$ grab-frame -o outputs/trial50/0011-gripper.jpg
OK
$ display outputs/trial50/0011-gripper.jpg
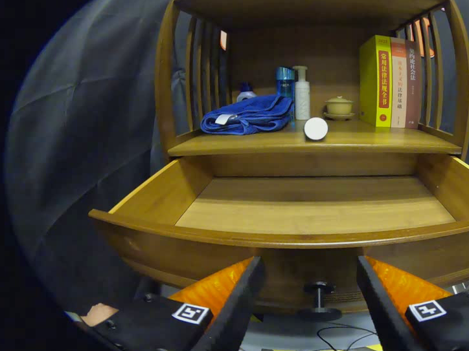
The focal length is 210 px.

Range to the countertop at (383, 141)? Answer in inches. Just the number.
10.8
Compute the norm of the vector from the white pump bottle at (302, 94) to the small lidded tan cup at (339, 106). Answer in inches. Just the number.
4.5
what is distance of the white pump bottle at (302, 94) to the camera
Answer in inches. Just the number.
21.0
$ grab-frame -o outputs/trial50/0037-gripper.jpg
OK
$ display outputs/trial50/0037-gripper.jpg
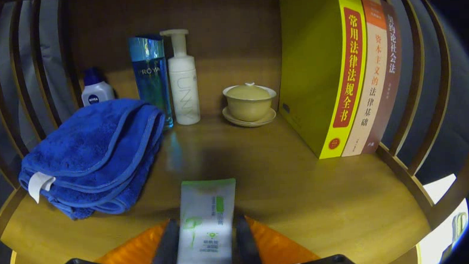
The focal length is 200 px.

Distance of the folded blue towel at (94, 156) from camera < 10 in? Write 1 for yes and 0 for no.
1
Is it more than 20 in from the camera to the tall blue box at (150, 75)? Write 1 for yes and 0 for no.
0
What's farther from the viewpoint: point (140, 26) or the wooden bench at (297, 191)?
point (140, 26)
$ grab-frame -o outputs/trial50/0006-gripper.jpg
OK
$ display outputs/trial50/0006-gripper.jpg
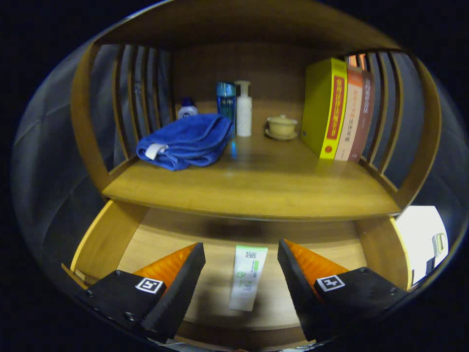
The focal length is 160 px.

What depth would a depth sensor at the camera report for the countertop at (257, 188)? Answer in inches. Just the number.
9.6
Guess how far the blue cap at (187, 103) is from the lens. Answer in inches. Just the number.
17.1
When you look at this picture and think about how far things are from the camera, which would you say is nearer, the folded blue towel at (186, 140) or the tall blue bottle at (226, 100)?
folded blue towel
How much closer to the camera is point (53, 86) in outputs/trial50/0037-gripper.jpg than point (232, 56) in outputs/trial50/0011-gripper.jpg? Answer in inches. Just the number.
14.9
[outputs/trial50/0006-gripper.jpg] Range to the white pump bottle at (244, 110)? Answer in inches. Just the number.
16.6
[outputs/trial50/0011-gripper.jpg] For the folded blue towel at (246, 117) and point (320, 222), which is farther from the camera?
folded blue towel at (246, 117)
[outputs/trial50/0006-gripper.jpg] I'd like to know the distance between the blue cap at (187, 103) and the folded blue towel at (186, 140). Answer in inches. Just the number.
9.6
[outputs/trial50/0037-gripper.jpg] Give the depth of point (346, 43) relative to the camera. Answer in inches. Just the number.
6.3
